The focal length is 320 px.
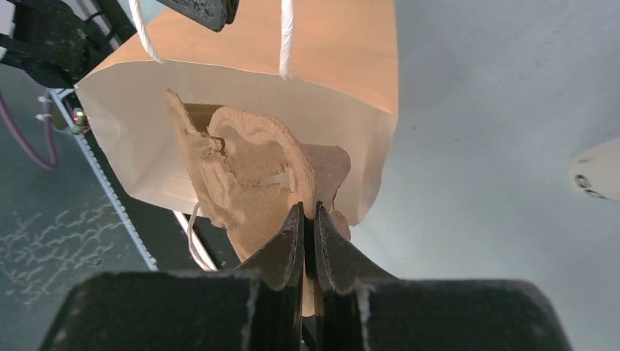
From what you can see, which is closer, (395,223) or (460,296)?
(460,296)

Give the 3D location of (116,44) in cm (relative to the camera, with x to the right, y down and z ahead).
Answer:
(-30.3, -20.2, 48.1)

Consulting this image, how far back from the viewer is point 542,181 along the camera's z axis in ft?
1.331

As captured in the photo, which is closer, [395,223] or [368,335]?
[368,335]

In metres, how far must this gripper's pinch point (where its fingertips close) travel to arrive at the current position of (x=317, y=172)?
0.020

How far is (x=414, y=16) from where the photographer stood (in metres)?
0.446

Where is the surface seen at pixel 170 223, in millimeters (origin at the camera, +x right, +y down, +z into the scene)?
(-199, 67, 440)

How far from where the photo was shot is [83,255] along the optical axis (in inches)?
17.47

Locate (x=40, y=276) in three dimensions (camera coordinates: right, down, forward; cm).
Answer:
(-38.8, 14.3, 44.5)

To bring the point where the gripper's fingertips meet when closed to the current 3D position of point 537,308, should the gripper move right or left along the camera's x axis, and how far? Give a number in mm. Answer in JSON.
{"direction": "right", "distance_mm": 25}

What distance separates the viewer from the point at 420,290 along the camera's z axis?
1.29 inches

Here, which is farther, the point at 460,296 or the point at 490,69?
the point at 490,69

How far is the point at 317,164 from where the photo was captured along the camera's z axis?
0.148 metres

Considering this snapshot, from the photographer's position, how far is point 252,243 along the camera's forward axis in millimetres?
177

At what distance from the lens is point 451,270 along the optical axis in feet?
1.324

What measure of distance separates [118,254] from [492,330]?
20.15 inches

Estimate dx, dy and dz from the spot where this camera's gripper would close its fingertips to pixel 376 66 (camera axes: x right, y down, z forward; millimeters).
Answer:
(41, -84, 44)

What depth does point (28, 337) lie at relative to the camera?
0.435m

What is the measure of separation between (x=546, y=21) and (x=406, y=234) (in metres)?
0.351

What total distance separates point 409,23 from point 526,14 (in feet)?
0.521

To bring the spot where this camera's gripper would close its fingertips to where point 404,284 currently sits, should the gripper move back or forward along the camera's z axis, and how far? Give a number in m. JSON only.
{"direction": "back", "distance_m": 0.116}

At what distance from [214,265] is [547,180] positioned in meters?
0.454

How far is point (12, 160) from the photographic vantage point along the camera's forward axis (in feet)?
1.552

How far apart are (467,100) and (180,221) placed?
42.8 centimetres

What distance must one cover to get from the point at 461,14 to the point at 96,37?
541 millimetres

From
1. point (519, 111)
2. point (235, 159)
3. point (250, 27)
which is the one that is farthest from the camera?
point (519, 111)

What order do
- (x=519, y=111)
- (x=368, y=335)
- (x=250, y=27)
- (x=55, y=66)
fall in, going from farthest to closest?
1. (x=519, y=111)
2. (x=55, y=66)
3. (x=250, y=27)
4. (x=368, y=335)
